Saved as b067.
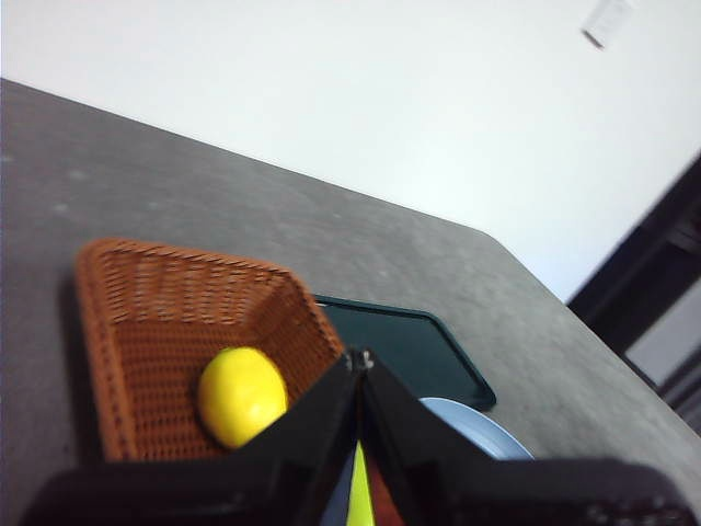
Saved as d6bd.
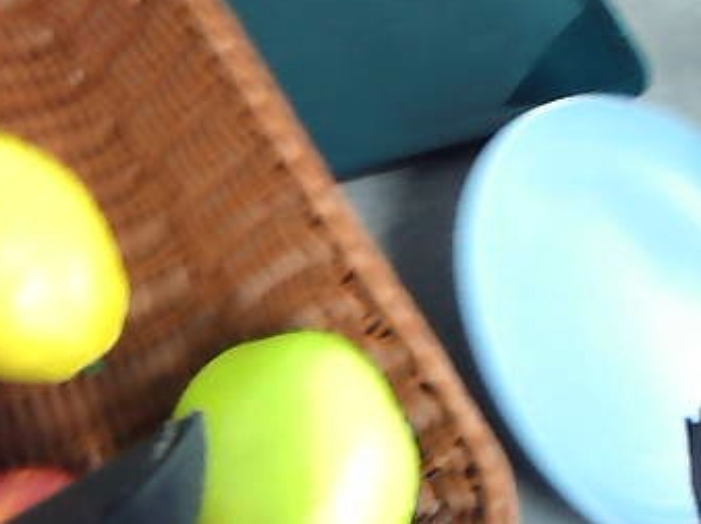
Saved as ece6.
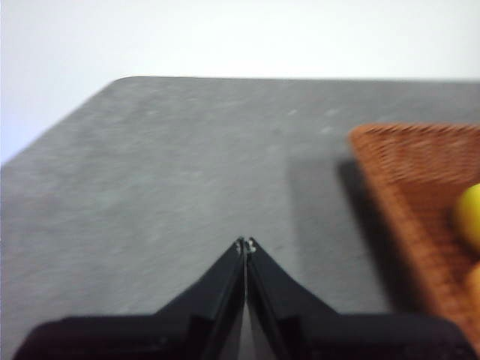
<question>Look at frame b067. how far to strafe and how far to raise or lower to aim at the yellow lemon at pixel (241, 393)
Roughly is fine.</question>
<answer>Left: 76 mm, then down: 120 mm.</answer>
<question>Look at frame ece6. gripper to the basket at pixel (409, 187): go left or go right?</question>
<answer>Right.</answer>
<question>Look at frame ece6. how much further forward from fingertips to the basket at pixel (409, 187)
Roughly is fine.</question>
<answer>Approx. 228 mm.</answer>
